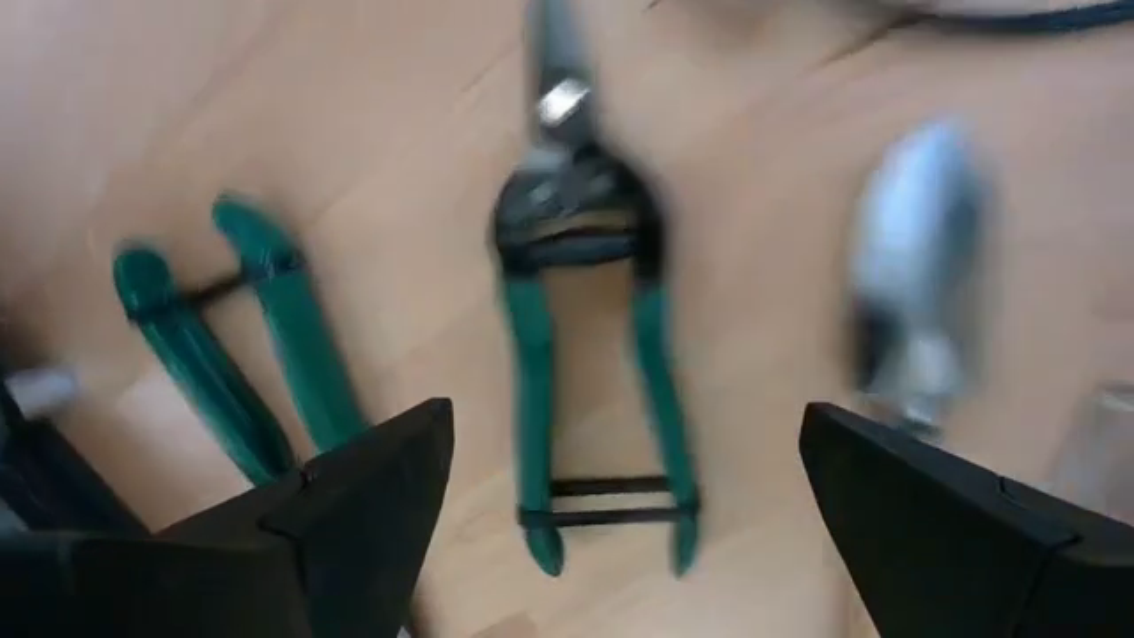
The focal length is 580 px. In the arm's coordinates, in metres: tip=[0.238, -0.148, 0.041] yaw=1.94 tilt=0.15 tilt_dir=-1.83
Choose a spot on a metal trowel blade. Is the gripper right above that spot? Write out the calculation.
Metal trowel blade: pixel (913, 240)
Where the gripper would land: (632, 347)
Offset right in the image ≈ 0.067 m
Offset up in the image ≈ 0.031 m
Image right, in the arm's axes = (cos(yaw), sin(yaw)) = (cos(1.94), sin(1.94)) = (-0.361, 0.933)
Image up, in the arm's axes = (-sin(yaw), cos(yaw)) = (-0.933, -0.361)
Move = offset right × image right + offset up × image up = 0.067 × (-0.361, 0.933) + 0.031 × (-0.933, -0.361) = (-0.053, 0.051) m
Goal = tip + move = (0.238, -0.148) + (-0.053, 0.051) = (0.185, -0.097) m
Distance to move = √((-0.053)² + 0.051²) = 0.074 m
Lined up (within 0.02 m)? 0.074 ≥ 0.02, so no
